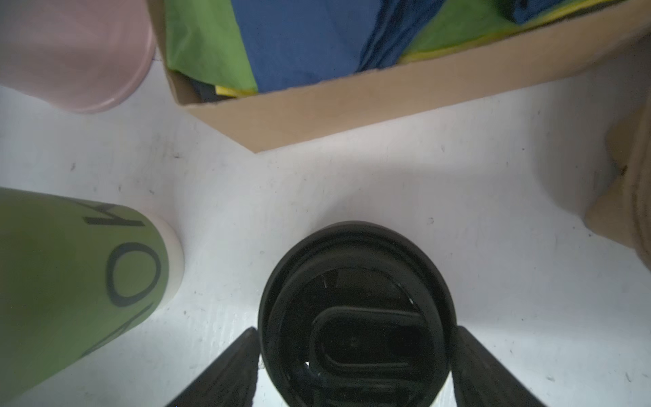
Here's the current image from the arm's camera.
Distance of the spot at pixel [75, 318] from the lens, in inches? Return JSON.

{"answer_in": 3.0}

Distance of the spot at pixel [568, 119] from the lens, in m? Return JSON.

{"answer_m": 0.131}

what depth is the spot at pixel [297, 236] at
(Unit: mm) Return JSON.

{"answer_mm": 138}

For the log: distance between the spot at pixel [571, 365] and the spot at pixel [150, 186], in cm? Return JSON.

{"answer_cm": 26.9}

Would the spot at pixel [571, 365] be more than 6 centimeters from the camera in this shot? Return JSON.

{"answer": true}

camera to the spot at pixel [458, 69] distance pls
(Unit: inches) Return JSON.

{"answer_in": 3.8}

